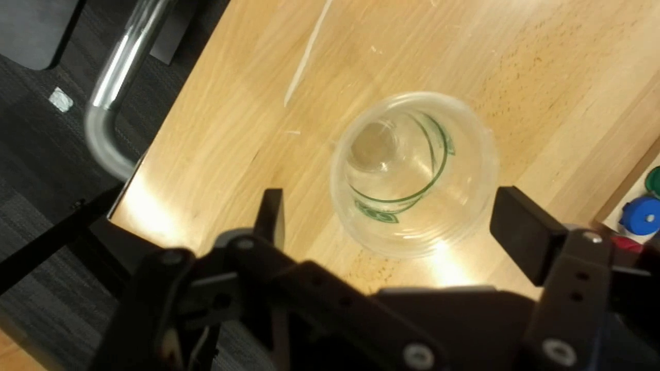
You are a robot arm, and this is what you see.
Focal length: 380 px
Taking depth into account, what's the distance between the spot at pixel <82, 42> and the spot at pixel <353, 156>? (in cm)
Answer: Approximately 103.4 cm
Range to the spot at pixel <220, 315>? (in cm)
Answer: Approximately 11.5 cm
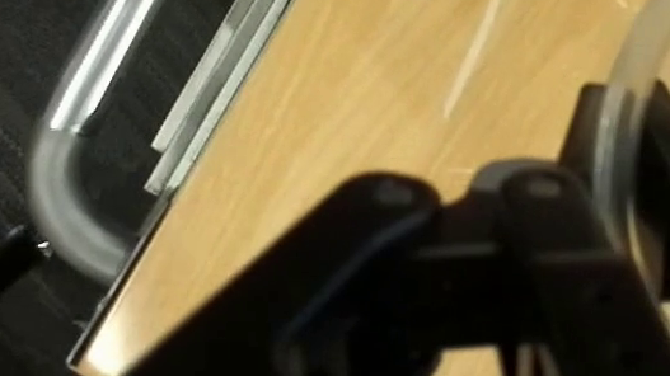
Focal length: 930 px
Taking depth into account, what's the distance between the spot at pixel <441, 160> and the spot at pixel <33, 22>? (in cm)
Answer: Approximately 93.0 cm
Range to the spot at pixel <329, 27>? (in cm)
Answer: Approximately 36.0 cm
